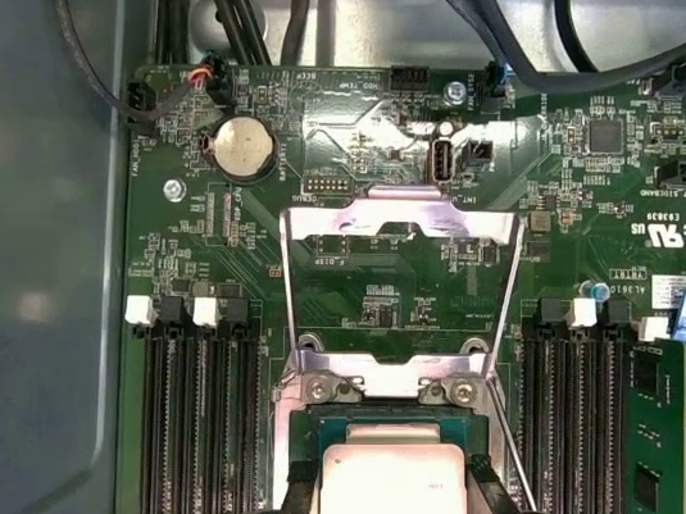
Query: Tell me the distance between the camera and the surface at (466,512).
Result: 14.7 cm.
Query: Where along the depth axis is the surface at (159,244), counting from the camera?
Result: 17.4 cm.
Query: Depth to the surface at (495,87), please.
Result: 15.8 cm.
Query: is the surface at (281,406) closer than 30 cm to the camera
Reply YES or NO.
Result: YES.
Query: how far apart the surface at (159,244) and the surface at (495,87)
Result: 12.1 cm.
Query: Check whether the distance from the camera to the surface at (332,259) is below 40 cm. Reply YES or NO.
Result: YES.
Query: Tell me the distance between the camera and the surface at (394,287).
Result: 17.0 cm.
